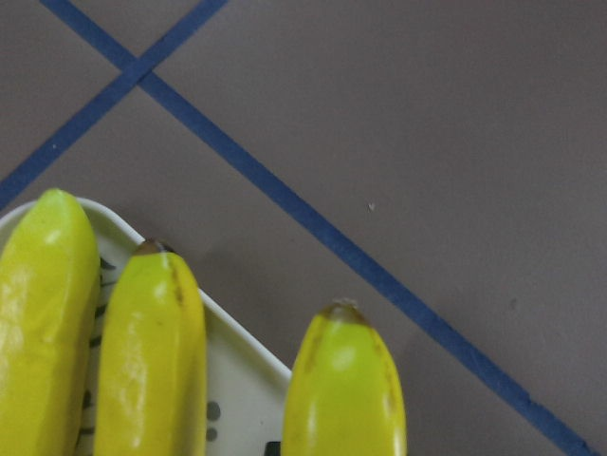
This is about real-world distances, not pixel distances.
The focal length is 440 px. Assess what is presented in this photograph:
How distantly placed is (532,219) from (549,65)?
0.291 ft

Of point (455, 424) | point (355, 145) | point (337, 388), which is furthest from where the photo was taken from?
point (355, 145)

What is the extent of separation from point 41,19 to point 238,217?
14.0 centimetres

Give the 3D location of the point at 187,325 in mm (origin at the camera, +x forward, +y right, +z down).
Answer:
(154, -41, 33)

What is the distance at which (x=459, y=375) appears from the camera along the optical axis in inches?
7.67

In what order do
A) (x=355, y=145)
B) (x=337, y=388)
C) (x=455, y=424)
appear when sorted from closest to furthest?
(x=337, y=388) → (x=455, y=424) → (x=355, y=145)

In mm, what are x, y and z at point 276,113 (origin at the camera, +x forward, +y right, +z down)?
(216, -13, -57)

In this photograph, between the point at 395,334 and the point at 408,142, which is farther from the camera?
the point at 408,142

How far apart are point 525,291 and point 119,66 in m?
0.22

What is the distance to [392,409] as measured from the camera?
13.1cm

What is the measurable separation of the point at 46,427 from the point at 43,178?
0.11 metres

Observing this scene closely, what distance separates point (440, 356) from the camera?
196 millimetres

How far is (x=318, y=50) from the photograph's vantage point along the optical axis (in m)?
0.23

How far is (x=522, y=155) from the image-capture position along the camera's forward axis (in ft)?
0.73

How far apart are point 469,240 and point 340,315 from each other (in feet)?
0.32

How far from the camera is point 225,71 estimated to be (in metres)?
0.22

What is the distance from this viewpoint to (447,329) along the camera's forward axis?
7.84 inches

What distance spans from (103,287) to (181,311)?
0.180 feet

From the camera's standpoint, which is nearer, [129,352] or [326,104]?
[129,352]

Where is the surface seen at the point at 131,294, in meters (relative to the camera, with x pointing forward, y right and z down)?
(0.155, -0.060, 0.023)

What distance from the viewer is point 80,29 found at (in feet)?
0.71

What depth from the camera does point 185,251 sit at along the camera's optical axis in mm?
196

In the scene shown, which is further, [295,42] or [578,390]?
[295,42]
